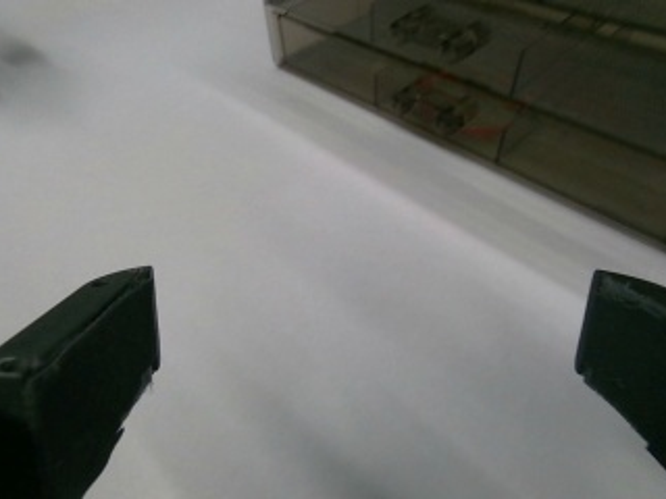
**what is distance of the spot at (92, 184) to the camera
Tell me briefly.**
The camera is 0.220m from the spot at (92, 184).

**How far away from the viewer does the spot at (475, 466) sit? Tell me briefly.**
Its depth is about 0.127m.

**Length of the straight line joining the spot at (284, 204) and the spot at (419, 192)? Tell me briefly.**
Roughly 0.059m.

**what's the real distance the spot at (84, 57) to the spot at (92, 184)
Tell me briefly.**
Around 0.145m, point to point.

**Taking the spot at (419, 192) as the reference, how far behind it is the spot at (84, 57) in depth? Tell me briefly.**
Looks like 0.111m.

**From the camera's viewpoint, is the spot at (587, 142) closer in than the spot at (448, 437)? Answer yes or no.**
No

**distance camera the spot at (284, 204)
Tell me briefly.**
The spot at (284, 204) sits about 0.200m away.

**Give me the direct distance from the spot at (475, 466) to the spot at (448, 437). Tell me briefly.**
I get 0.010m.

